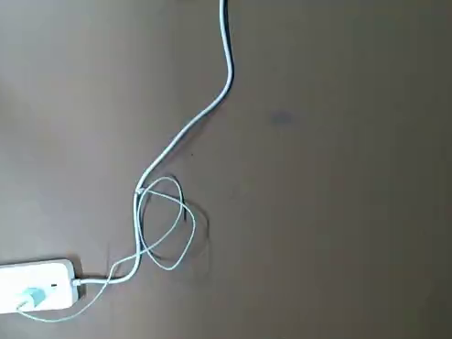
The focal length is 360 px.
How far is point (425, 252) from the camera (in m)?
0.601
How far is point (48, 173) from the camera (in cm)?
64.7
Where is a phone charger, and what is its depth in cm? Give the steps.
Location: (39, 286)
Endpoints: (25, 262), (29, 311)
Size in pixels = √((29 − 25)² + (311 − 262)²) = 49 px
Physical size ≈ 9.1 cm
Distance = focal length × physical size ÷ size in pixels = 360 × 9.1 ÷ 49 = 66.9 cm
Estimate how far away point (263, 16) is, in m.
0.568
